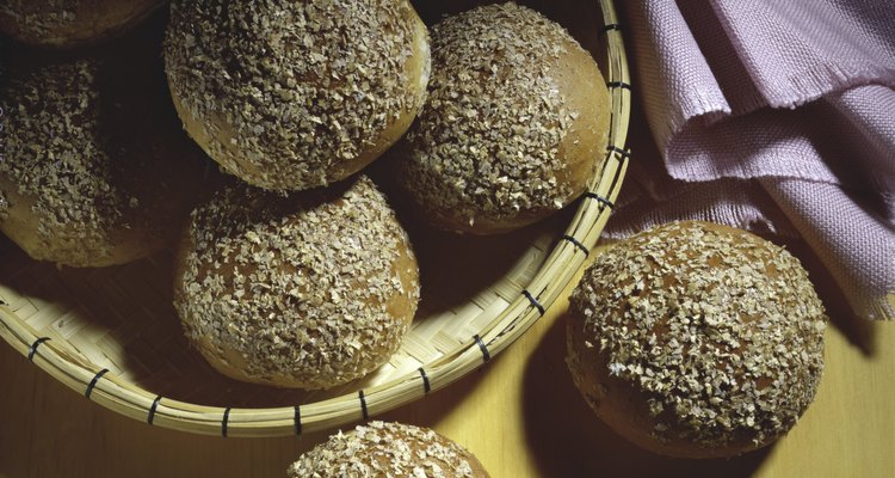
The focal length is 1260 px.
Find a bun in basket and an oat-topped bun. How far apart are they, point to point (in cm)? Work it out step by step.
Bun in basket: at (296, 283), depth ≈ 47.0 cm
Oat-topped bun: at (697, 339), depth ≈ 48.5 cm
Gap in the image plane ≈ 15.5 cm
Depth gap = 48.5 - 47.0 = 1.5 cm
Straight-line distance = √(gap in the image plane² + depth gap²) = √(15.5² + 1.5²) = 15.6 cm
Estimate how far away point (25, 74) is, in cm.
49.2
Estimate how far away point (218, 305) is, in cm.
47.2
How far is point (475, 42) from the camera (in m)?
0.498
